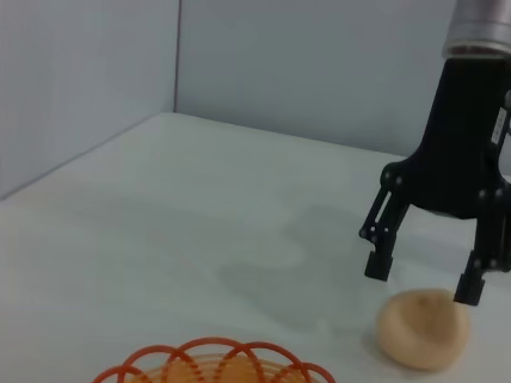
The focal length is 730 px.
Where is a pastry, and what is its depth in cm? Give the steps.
Pixel: (426, 331)
Opposite edges: (375, 331), (468, 331)
Span in pixels = 468 − 375 = 93 px
True span ≈ 5.9 cm
Distance = focal length × true span ÷ span in pixels = 730 × 5.9 ÷ 93 = 46.3 cm
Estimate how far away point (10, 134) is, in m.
0.634
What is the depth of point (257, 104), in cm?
91.3
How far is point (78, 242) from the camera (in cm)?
60.2
